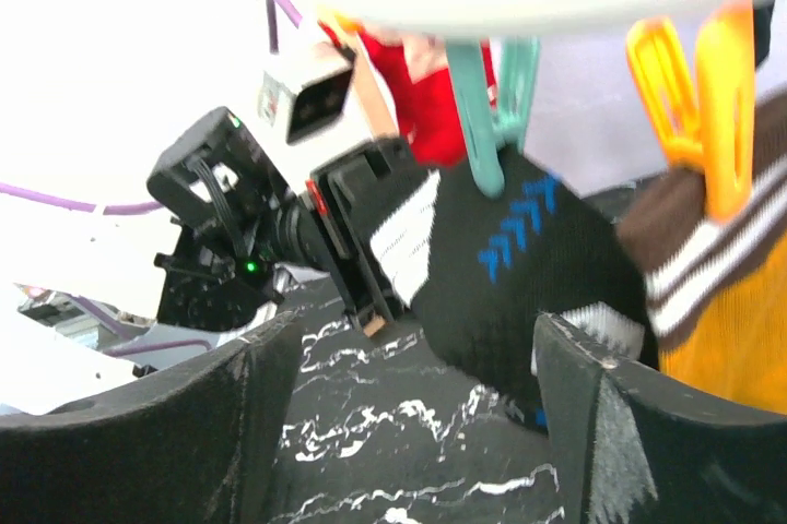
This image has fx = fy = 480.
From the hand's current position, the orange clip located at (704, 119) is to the right.
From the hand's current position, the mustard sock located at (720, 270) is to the right.
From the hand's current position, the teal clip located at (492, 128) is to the right.
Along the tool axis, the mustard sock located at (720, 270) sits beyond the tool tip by 1.3cm.
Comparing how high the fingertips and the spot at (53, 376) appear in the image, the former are higher.
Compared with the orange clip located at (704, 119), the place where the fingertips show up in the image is lower.
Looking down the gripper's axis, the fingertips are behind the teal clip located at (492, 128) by 6.3cm.
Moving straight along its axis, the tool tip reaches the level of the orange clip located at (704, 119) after 2.7cm.
